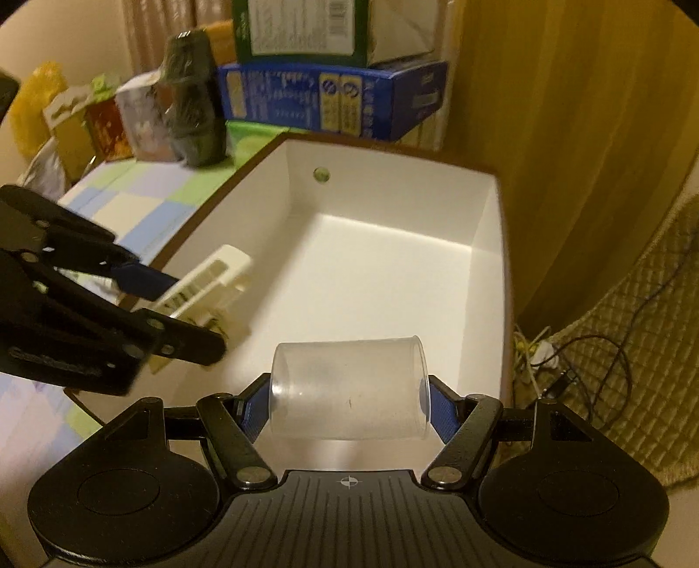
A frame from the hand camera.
Which one is closer to the lens, the point at (523,146) or the point at (604,253), in this image? The point at (523,146).
What's the depth to the point at (188,172) in centimetres? About 52.1 cm.
Figure out whether the point at (105,202) or the point at (537,236) is nearer the camera. The point at (105,202).
What is the depth value of the point at (550,404) in centimetres? About 7.9 cm.
